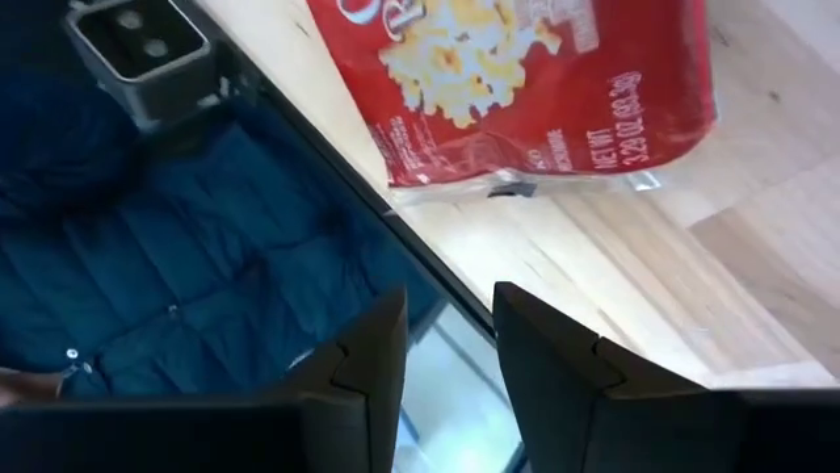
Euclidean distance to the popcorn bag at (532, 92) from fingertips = 5.4 centimeters
